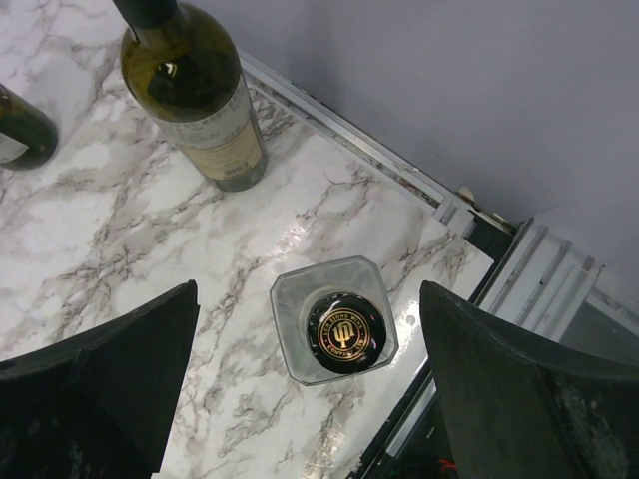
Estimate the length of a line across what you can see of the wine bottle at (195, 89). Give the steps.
Physical size: about 6.6 cm
Opposite edges: (142, 105), (242, 76)
Size in pixels = sqrt((242 - 142)^2 + (105 - 76)^2) = 104 px
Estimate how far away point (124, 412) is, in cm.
9.3
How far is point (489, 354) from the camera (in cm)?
8.8
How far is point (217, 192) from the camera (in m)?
0.43
